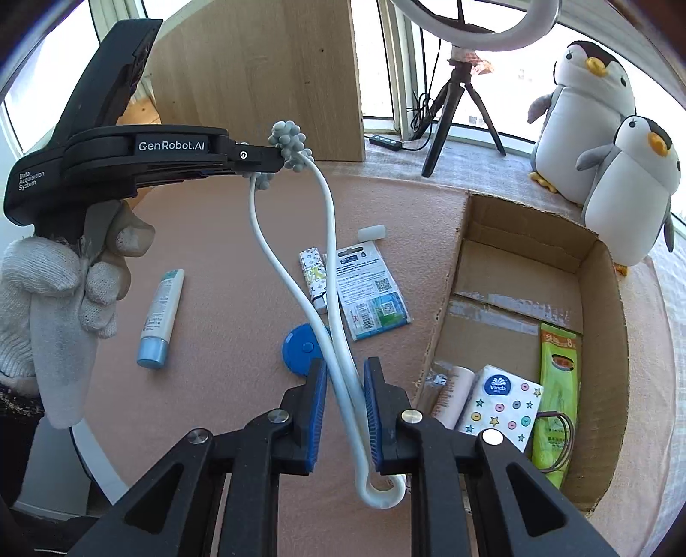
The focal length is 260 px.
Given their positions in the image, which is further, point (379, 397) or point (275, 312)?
point (275, 312)

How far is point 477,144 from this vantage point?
39.7 centimetres

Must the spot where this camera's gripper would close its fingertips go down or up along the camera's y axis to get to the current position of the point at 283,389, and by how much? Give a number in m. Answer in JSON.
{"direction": "down", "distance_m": 0.045}

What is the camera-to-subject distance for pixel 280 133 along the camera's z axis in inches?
6.00

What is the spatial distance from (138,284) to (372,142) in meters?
0.494

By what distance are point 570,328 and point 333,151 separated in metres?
0.433

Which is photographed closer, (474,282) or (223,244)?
(474,282)

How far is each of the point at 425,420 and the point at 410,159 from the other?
42.6 centimetres

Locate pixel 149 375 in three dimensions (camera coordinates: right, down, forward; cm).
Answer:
(-23.8, 9.5, 24.8)

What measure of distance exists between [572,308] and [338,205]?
0.317 m

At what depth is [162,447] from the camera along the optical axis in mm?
197

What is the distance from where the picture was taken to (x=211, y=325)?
272mm

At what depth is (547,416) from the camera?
0.469 ft

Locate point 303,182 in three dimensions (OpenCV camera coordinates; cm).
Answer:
(-6.7, -18.7, 39.8)

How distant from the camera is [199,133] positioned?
3.59 inches

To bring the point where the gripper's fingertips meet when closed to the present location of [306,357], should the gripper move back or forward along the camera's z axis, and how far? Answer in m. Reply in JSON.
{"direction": "forward", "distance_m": 0.090}

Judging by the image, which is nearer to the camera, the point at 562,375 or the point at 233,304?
the point at 562,375

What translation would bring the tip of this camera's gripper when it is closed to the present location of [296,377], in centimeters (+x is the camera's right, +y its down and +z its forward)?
(-4.4, 3.4, 9.5)

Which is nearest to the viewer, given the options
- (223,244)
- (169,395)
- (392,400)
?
(392,400)

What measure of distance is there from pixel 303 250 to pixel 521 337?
9.95 inches

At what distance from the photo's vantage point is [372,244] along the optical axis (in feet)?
0.948

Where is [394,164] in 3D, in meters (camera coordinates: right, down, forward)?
(0.081, -0.217, 0.388)

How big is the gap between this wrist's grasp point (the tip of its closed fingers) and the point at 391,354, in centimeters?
10.1

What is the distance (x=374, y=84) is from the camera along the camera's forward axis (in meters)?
0.401

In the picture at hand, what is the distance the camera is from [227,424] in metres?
0.208

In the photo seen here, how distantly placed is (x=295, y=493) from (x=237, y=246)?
0.305 meters

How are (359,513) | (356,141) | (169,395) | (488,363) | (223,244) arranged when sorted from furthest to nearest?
(356,141), (223,244), (169,395), (488,363), (359,513)
